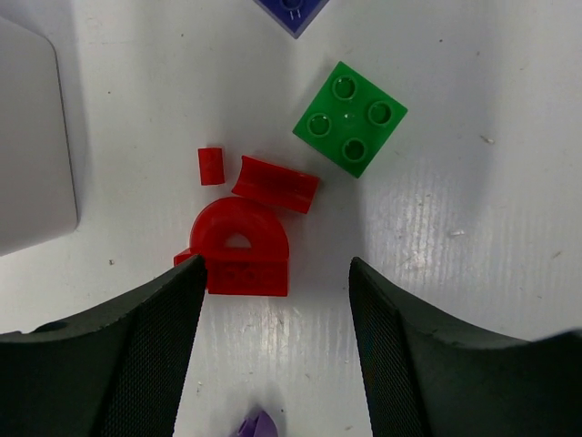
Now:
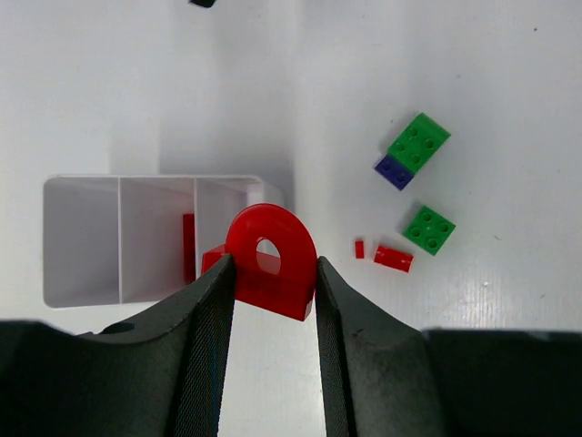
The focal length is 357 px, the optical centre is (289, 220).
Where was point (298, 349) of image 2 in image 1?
hidden
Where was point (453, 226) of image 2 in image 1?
[402, 110]
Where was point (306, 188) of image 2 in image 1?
[97, 31]
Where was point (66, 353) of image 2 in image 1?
on the gripper
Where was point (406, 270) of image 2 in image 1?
[305, 210]
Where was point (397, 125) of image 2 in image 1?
out of view
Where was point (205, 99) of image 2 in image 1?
out of view
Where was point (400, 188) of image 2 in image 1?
[292, 26]
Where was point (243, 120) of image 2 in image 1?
out of view
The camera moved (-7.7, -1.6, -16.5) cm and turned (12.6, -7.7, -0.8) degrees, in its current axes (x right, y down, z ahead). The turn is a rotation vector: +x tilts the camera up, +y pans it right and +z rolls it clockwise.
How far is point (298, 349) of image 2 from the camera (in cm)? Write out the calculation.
In image 1: hidden, so can't triangulate
Estimated depth ≈ 33.8 cm
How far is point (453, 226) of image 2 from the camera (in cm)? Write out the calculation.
In image 1: (402, 110)
Lens distortion: small
With the camera's turn undone = (402, 110) rotated by (-12.6, 7.7, 0.8) degrees = (452, 190)
Disparity in y = 190 - 226 = -36 px
Pixels from centre = 190 - 220 = -30 px
Depth = (focal length · move down - pixels from centre · move ahead) / disparity = (357 · (-1.6) - (-30) · (-16.5)) / (-36) = (-571.2 - 495) / (-36) = -1066.2 / (-36) = 29.6 cm
